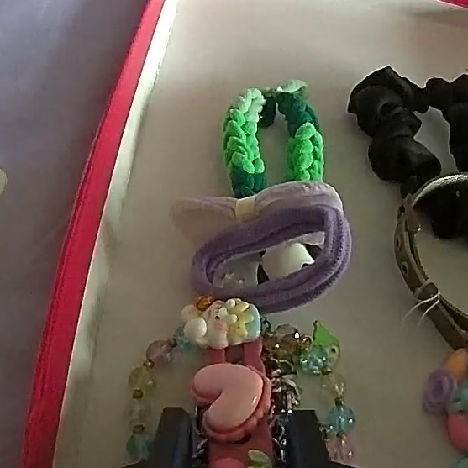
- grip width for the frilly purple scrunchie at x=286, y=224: 0.026 metres
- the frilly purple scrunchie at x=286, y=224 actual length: 0.045 metres
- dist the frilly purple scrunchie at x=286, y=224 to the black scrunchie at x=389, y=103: 0.086 metres
